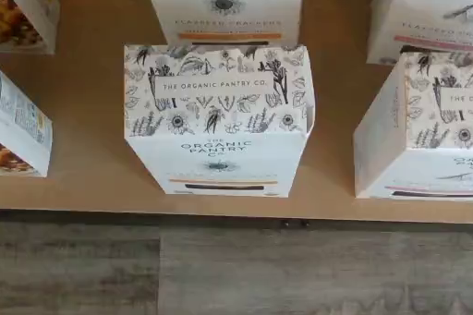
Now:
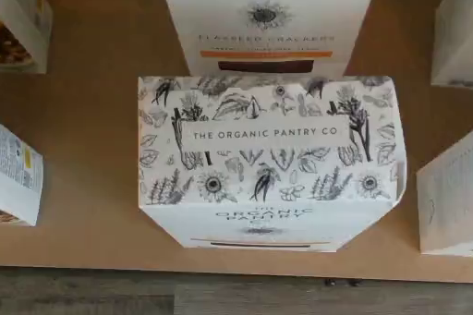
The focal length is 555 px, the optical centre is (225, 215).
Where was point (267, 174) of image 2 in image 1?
[215, 113]
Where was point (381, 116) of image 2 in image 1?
[295, 72]
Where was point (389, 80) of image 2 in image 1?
[301, 47]
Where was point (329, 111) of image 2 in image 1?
[259, 68]
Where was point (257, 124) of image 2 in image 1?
[208, 78]
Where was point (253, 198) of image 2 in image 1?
[206, 131]
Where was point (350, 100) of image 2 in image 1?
[274, 60]
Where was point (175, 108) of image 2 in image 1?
[151, 67]
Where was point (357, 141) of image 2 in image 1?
[278, 90]
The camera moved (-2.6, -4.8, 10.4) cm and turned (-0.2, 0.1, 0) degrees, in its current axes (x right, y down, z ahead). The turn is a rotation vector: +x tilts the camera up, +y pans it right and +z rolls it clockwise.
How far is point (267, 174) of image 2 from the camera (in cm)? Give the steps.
Same point in image 1: (215, 113)
Lens distortion: small
Without the rotation = (215, 113) rotated by (0.2, -0.1, 0) degrees = (214, 111)
Disparity in y = 111 - 174 = -63 px
Pixels from centre = 111 - 215 = -104 px
Depth = (focal length * move down - pixels from centre * move ahead) / disparity = (555 * (-4.8) - (-104) * 10.4) / (-63) = (-2664 - (-1081.6)) / (-63) = -1582.4 / (-63) = 25.1 cm
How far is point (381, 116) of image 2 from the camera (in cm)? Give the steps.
Same point in image 1: (295, 72)
Lens distortion: small
Without the rotation = (295, 72) rotated by (0.2, -0.1, 0) degrees = (294, 70)
Disparity in x = 294 - 381 = -87 px
Pixels from centre = 294 - 225 = 69 px
Depth = (focal length * move right - pixels from centre * move ahead) / disparity = (555 * (-2.6) - 69 * 10.4) / (-87) = (-1443 - 717.6) / (-87) = -2160.6 / (-87) = 24.8 cm
